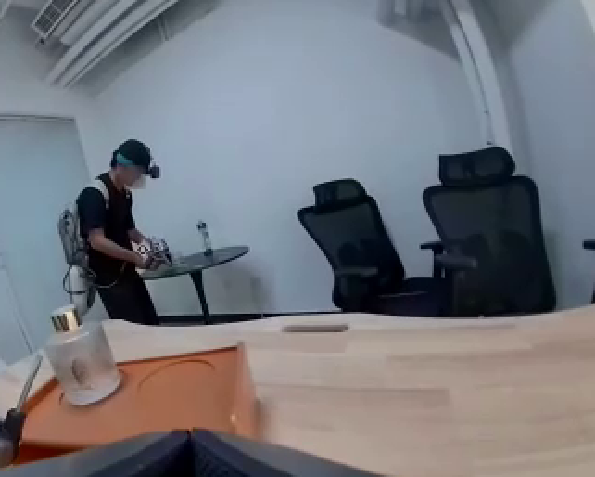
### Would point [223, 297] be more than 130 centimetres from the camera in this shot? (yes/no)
yes

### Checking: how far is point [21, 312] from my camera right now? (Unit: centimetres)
131.6

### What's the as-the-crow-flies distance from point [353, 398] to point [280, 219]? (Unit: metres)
1.837

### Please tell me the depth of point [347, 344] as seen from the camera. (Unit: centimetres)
42.4

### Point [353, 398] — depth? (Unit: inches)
11.7

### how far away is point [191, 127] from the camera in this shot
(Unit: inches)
83.3

